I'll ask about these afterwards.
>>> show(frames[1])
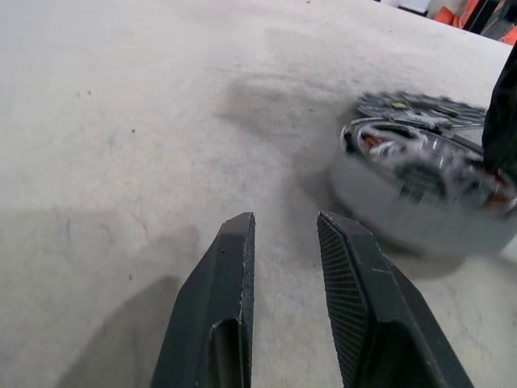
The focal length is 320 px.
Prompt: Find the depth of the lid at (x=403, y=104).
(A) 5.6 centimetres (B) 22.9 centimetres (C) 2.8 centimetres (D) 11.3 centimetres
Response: (B) 22.9 centimetres

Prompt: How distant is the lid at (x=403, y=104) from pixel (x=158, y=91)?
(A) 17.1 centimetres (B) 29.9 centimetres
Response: (A) 17.1 centimetres

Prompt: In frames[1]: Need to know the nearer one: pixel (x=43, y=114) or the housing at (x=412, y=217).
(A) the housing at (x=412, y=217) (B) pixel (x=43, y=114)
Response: (A) the housing at (x=412, y=217)

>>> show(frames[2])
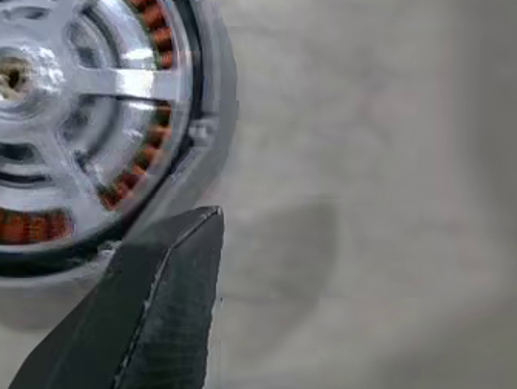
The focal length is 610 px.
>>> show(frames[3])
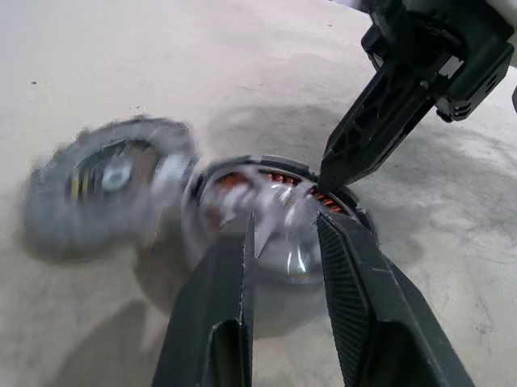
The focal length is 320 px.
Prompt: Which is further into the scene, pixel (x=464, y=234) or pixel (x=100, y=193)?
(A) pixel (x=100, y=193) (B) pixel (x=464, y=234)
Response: (B) pixel (x=464, y=234)

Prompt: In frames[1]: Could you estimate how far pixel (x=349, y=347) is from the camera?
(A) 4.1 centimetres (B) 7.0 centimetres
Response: (B) 7.0 centimetres

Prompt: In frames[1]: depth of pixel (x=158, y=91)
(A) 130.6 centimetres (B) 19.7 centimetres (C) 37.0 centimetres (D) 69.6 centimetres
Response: (B) 19.7 centimetres

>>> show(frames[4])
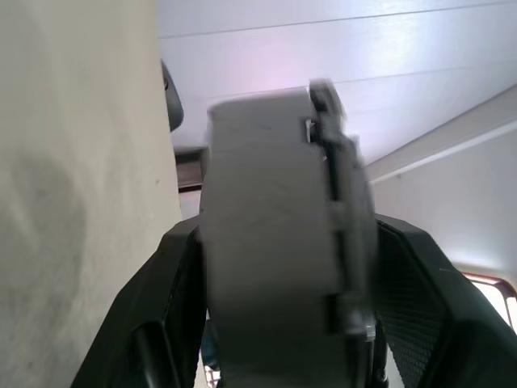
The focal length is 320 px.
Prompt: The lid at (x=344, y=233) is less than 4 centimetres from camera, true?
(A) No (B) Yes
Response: (A) No

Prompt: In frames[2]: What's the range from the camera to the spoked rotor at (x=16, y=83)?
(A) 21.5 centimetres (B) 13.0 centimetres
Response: (B) 13.0 centimetres

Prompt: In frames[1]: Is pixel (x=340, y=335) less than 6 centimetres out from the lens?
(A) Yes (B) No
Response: (B) No

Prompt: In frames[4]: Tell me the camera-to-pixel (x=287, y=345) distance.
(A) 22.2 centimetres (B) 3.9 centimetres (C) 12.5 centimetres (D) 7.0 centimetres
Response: (D) 7.0 centimetres

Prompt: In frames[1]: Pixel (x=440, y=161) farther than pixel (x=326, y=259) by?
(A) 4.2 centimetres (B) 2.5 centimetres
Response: (A) 4.2 centimetres

